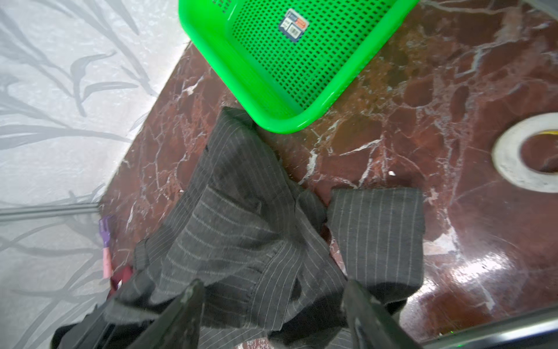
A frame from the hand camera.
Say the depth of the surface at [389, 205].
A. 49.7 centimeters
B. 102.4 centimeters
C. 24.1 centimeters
C
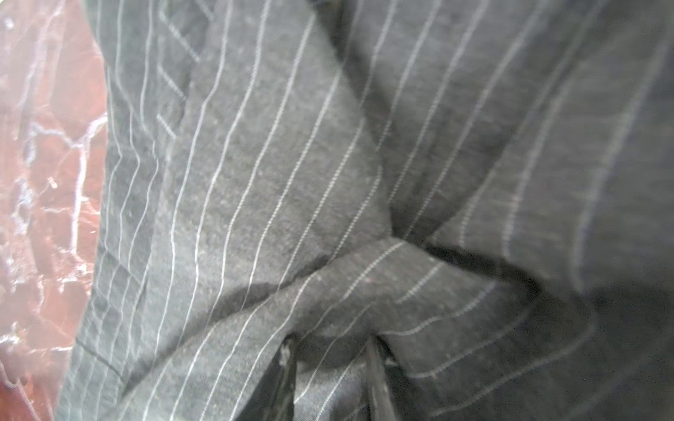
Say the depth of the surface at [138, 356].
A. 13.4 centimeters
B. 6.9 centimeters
A
